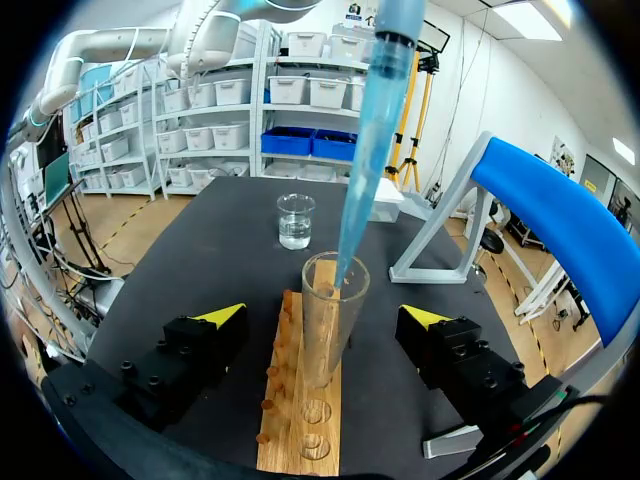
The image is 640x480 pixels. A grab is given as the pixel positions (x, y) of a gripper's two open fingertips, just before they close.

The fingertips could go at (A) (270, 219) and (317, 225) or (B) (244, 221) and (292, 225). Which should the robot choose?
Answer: A

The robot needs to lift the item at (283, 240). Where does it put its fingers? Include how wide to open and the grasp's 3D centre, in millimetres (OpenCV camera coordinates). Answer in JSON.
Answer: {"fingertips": [[271, 216], [319, 218]], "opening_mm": 85, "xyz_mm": [-51, -28, 370]}

